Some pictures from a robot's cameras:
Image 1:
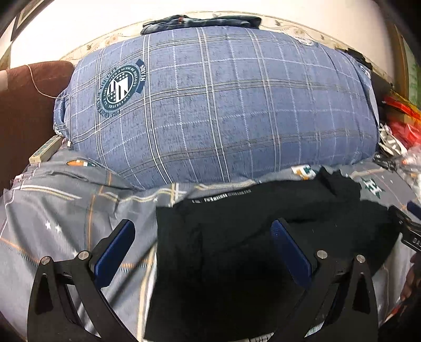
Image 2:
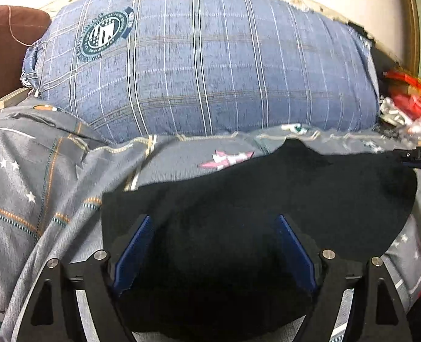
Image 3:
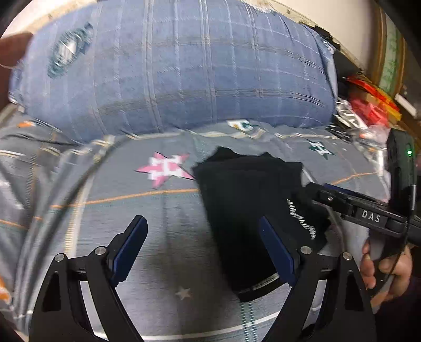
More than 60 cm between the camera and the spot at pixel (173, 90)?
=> no
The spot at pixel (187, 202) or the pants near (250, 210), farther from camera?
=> spot at pixel (187, 202)
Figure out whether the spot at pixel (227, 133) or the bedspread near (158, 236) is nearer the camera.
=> bedspread near (158, 236)
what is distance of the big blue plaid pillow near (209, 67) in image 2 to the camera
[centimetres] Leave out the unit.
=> 39
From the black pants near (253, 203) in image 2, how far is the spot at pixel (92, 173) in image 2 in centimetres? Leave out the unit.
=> 25
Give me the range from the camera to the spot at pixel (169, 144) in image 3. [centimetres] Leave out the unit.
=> 34
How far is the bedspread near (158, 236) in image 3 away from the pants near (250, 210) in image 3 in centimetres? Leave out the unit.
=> 12
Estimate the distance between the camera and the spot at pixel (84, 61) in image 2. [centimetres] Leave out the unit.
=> 31
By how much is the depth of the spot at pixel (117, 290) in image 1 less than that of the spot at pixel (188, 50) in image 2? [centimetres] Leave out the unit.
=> 19
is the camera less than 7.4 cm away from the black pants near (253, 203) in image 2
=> no
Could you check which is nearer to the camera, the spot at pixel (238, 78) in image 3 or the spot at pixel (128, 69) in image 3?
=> spot at pixel (128, 69) in image 3
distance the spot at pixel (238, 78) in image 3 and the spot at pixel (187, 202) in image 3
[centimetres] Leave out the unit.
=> 37
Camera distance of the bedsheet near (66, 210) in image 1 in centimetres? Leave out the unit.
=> 23
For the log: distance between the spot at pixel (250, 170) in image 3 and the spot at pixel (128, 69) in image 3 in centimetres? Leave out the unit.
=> 36
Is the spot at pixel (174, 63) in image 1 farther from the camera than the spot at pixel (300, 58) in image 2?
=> no
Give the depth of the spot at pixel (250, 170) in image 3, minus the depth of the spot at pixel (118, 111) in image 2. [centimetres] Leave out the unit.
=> -17
